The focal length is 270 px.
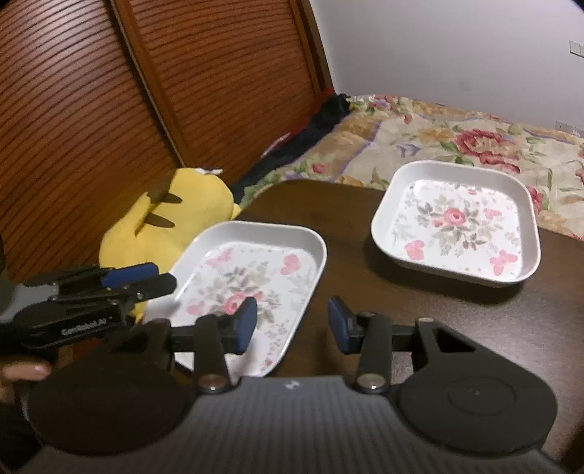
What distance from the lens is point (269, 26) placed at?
770mm

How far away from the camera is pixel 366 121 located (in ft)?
3.201

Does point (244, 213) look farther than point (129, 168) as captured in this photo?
No

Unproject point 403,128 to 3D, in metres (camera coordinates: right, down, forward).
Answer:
(0.427, -0.429, 0.928)

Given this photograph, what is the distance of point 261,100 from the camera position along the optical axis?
2.837 feet

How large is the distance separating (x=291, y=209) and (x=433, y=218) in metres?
0.155

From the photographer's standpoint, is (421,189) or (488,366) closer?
(488,366)

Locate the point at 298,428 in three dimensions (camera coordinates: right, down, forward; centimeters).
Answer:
(0.1, 3.7, 4.3)

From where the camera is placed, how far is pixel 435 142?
82.0cm

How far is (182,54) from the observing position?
57.9 cm

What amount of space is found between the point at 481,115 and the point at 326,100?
0.713 metres

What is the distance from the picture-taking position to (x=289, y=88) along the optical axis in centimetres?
95.5

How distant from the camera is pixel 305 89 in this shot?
1.026 metres

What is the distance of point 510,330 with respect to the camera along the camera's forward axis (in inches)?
5.39

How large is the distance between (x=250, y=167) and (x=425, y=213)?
0.763 metres

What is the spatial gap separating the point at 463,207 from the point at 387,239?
0.091m

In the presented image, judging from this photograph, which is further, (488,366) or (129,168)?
(129,168)

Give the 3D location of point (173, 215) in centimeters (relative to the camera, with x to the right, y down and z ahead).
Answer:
(-27.3, -5.4, 57.2)

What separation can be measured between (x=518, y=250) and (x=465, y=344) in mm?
176

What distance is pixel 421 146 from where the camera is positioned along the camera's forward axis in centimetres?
82.0

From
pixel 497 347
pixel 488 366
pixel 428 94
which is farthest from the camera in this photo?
pixel 428 94

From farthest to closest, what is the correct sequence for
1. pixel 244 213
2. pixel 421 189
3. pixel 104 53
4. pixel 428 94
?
1. pixel 428 94
2. pixel 104 53
3. pixel 244 213
4. pixel 421 189

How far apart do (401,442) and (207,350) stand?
0.058 meters
